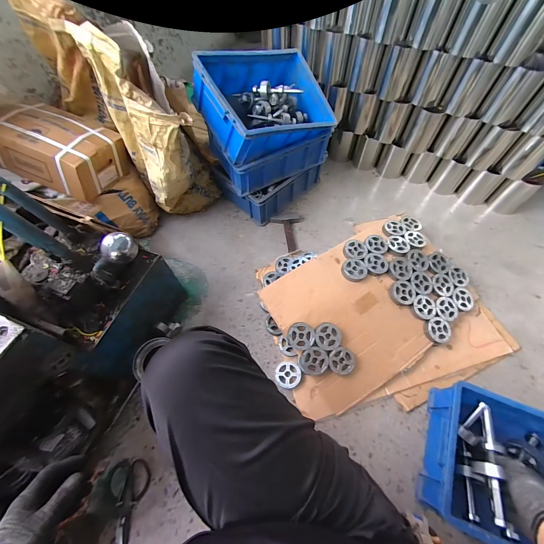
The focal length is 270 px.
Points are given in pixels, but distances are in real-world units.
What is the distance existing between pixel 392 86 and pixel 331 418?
3.873ft

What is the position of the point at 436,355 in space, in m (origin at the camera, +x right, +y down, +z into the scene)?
(0.511, 0.261, 0.827)

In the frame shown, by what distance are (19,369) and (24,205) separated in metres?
0.321

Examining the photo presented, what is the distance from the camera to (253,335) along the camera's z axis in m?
0.877

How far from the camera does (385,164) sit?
123.0cm

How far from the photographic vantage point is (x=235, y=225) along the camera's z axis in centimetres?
112.5

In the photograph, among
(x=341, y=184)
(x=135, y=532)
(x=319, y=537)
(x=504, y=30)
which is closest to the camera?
(x=319, y=537)

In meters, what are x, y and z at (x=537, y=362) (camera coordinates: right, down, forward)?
(0.840, 0.287, 0.840)

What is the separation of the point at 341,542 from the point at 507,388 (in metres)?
0.803

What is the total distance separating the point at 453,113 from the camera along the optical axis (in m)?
0.976

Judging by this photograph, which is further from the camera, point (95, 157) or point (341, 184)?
point (341, 184)

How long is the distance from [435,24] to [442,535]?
4.678ft

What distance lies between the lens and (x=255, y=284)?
3.205 ft

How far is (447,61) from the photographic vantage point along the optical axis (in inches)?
34.75

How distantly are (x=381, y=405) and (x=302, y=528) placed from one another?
54.7 centimetres

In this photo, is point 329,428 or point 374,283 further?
point 374,283

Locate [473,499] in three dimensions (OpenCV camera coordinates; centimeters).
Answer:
(47.3, 53.4, 62.4)

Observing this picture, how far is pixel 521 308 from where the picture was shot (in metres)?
0.934

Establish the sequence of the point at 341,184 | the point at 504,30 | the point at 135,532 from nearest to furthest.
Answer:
the point at 135,532 → the point at 504,30 → the point at 341,184

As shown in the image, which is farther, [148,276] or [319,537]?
[148,276]

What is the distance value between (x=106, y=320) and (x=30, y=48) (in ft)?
3.708

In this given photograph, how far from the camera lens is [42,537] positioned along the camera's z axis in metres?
0.326

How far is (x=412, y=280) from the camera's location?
0.867m
